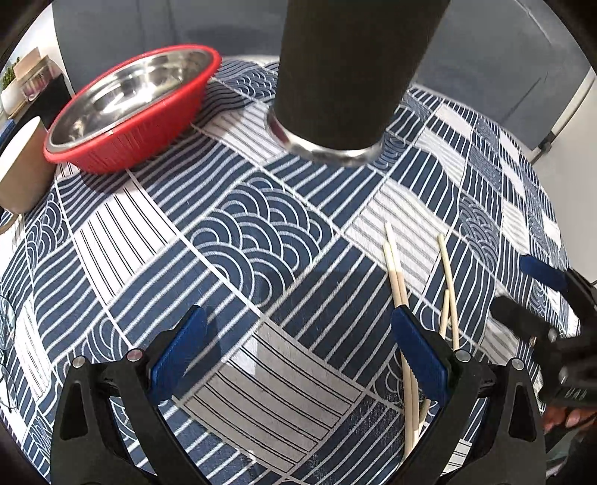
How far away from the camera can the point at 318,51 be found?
0.340 ft

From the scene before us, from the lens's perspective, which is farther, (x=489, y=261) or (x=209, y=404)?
(x=489, y=261)

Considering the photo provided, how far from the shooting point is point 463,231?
174 mm

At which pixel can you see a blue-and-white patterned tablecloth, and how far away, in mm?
(261, 238), 142 mm

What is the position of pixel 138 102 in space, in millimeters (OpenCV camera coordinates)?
(-164, -145, 160)

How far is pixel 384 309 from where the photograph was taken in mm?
134

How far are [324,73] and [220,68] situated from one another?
214 mm

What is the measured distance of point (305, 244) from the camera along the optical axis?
0.14 m

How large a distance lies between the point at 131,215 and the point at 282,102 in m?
0.14

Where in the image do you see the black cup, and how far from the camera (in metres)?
[344, 74], 0.113 metres

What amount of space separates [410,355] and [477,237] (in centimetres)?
16.6

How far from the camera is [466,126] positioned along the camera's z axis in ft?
0.93

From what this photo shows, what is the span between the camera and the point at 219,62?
0.441 feet

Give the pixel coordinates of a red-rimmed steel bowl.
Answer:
(130, 108)

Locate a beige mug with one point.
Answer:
[21,164]

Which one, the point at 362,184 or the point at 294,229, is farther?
the point at 362,184

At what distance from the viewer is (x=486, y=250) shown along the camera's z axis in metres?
0.17

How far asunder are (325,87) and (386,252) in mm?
119

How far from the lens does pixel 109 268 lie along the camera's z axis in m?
0.12

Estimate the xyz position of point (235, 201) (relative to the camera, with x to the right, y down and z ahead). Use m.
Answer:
(-0.042, -0.028, 0.150)

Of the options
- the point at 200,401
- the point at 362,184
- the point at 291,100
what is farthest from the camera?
the point at 362,184
